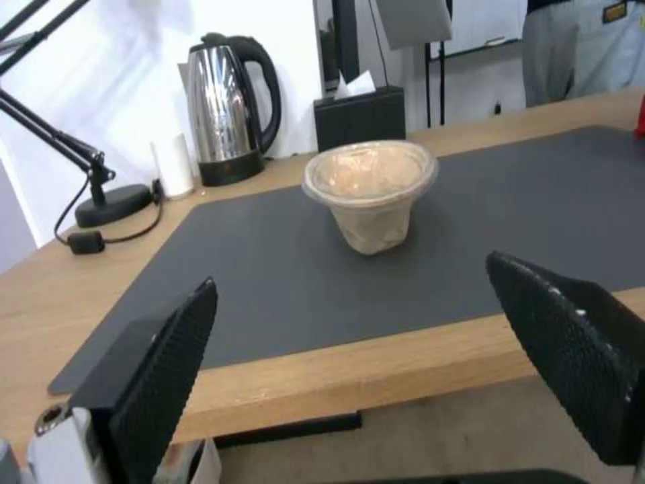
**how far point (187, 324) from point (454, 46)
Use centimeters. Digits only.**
303.2

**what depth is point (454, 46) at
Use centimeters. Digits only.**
263.2

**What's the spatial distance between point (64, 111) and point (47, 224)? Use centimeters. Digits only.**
26.1

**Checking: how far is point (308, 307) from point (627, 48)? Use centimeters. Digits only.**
121.4

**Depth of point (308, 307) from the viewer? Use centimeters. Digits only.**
30.4

